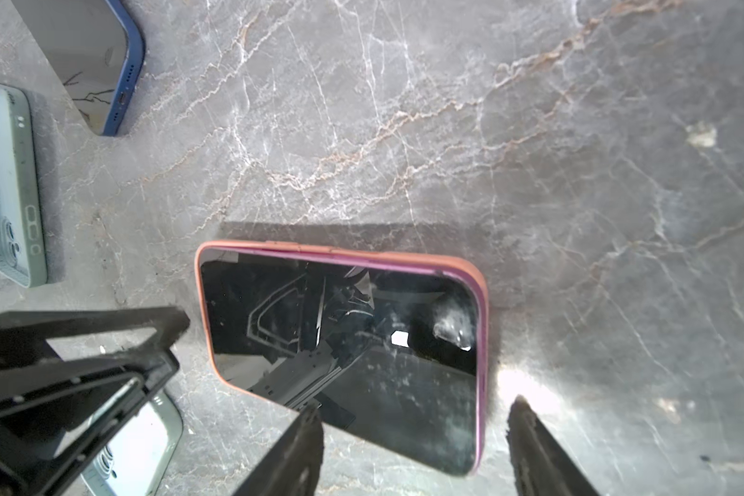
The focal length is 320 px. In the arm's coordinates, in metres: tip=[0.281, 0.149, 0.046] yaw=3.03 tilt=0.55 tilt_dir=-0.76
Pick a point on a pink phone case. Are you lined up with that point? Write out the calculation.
Pink phone case: pixel (271, 248)
Going straight down, the gripper lands at: (441, 379)
Error right in the image ≈ -0.087 m
Error up in the image ≈ 0.039 m
Image right, in the arm's axes = (cos(yaw), sin(yaw)) = (cos(3.03), sin(3.03)) = (-0.994, 0.111)
Image up, in the arm's axes = (-sin(yaw), cos(yaw)) = (-0.111, -0.994)
Move = error right * image right + error up * image up = -0.087 * (-0.994, 0.111) + 0.039 * (-0.111, -0.994) = (0.082, -0.048) m
Goal = tip + move = (0.281, 0.149) + (0.082, -0.048) = (0.363, 0.101) m
Length of the move = sqrt(0.082^2 + (-0.048)^2) = 0.095 m
Lined up (within 0.02 m)? 0.095 >= 0.02, so no
